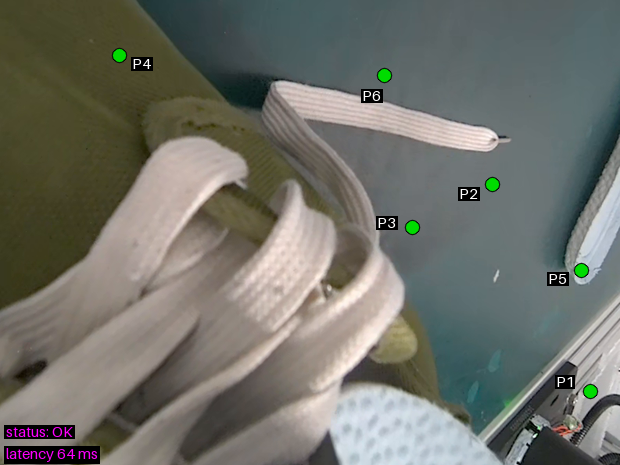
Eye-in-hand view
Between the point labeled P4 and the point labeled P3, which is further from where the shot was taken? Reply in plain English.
The point labeled P3 is further away.

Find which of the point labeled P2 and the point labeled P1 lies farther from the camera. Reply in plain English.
The point labeled P1.

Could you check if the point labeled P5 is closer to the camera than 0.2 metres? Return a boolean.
False

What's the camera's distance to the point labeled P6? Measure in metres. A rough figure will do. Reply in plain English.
About 0.21 metres.

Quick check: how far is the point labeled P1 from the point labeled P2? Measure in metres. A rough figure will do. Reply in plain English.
Roughly 0.44 metres.

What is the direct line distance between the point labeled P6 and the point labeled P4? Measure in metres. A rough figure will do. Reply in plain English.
Close to 0.12 metres.

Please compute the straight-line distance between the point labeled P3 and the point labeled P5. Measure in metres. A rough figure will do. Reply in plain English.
Somewhere around 0.24 metres.

